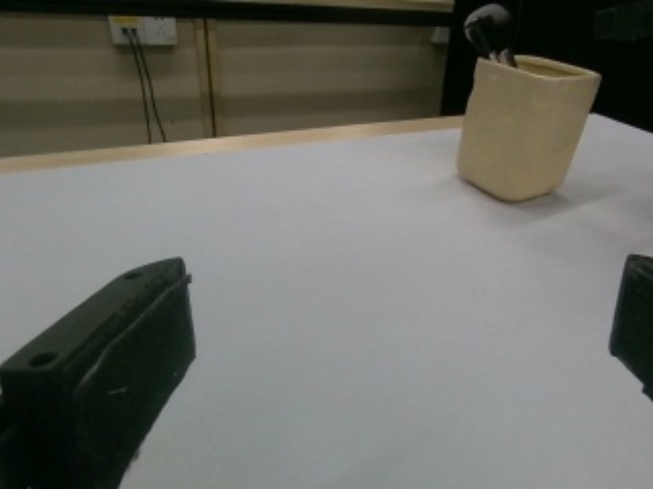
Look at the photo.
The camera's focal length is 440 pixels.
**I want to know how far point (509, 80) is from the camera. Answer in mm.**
The estimated depth of point (509, 80) from the camera is 337 millimeters.

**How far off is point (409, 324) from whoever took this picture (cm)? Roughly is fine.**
The distance between the lens and point (409, 324) is 24 centimeters.

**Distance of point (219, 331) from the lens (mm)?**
From the viewpoint of this photo, point (219, 331) is 235 millimeters away.

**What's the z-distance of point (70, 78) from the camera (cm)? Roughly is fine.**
Point (70, 78) is at a depth of 125 centimeters.

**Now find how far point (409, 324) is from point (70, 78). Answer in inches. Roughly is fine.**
The vector from point (70, 78) to point (409, 324) has a length of 53 inches.

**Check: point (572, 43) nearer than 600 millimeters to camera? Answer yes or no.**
no

